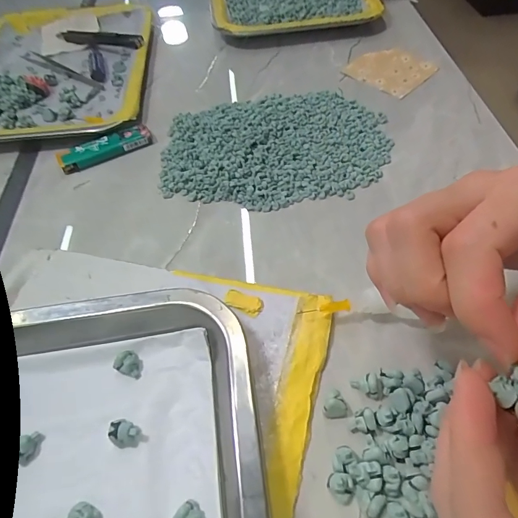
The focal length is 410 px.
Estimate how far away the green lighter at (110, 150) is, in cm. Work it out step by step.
Opposite edges: (59, 165), (150, 131)
Physical span across the line of sight ≈ 8.5 cm
Span in the image = sqrt((150 - 59)^2 + (165 - 131)^2) = 97 px
Distance = focal length * physical span / span in the image = 410 * 8.5 / 97 = 35.9 cm
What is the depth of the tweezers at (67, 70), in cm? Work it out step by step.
Opposite edges: (22, 55), (103, 87)
Physical span across the line of sight ≈ 9.4 cm
Span in the image = sqrt((103 - 22)^2 + (87 - 55)^2) = 87 px
Distance = focal length * physical span / span in the image = 410 * 9.4 / 87 = 44.3 cm
